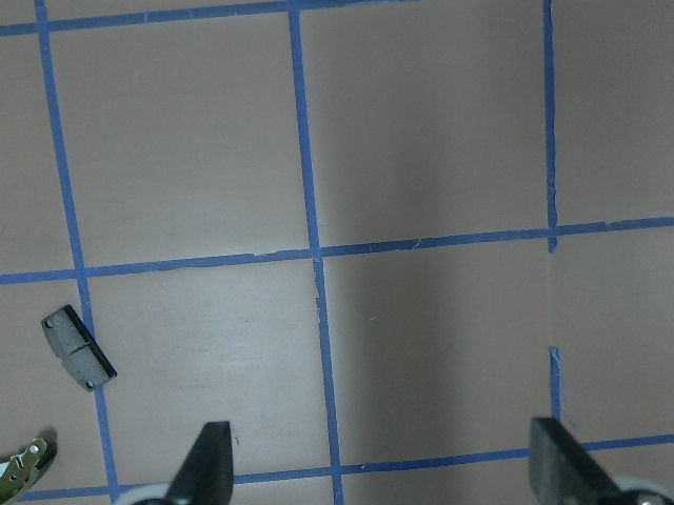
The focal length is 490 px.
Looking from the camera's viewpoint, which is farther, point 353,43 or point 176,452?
point 176,452

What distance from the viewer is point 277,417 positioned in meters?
0.520

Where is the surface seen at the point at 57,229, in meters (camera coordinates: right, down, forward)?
(-0.284, -0.025, 0.490)

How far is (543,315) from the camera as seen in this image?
1.678ft

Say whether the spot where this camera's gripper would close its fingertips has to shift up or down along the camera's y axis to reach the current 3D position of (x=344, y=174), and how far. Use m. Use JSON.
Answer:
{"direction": "up", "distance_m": 0.138}

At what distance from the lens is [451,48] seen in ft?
1.557

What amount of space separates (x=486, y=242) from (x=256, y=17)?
1.037ft

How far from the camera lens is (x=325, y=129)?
18.99 inches

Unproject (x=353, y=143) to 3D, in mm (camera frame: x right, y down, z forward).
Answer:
(13, -110, 485)

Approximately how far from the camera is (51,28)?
46.4cm

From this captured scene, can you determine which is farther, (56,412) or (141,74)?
(56,412)

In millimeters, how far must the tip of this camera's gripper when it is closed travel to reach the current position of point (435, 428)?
398

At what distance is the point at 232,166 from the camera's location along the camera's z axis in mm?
485

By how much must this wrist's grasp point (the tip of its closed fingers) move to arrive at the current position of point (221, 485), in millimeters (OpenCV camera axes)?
(-45, 6, -27)

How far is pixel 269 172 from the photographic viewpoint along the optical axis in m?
0.487

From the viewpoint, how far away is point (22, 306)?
1.638ft

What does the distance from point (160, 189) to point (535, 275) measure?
391mm

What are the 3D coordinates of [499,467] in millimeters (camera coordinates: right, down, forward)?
(174, 233, 533)

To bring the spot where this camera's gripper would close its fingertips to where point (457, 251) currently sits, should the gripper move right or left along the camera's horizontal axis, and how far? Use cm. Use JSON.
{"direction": "right", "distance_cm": 10.8}

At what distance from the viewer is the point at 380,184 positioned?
0.490m

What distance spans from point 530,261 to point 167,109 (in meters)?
0.394

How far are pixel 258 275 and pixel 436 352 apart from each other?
0.203 meters

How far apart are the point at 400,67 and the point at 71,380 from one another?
1.524ft

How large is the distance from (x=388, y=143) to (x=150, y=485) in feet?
1.453

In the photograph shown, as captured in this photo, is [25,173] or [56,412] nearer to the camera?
[25,173]
